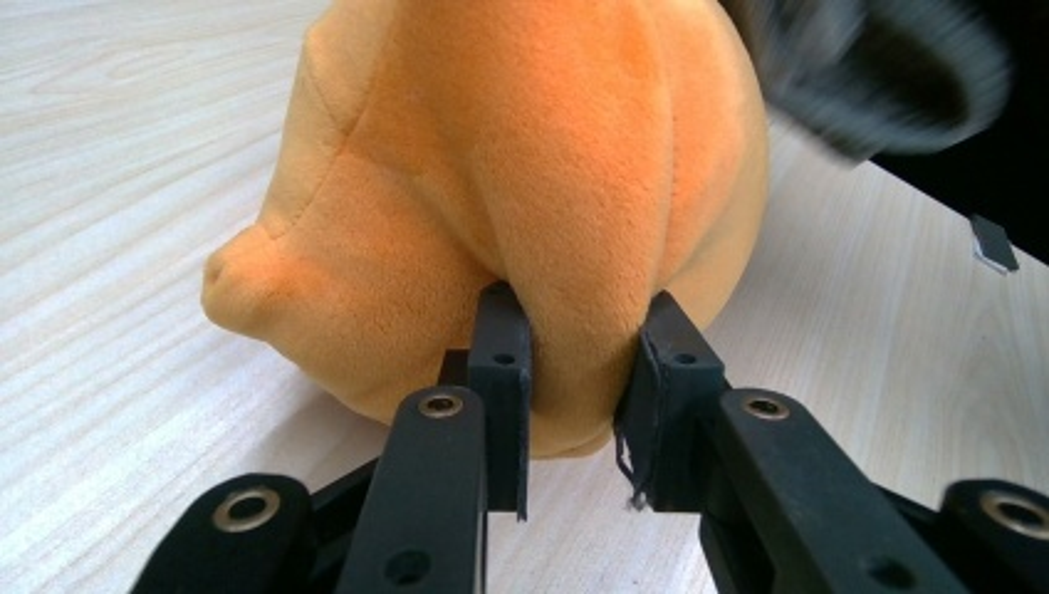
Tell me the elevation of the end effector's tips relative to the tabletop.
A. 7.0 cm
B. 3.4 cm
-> A
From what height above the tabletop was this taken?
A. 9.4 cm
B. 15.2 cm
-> B
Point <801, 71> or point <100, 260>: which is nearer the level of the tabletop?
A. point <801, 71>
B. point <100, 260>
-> B
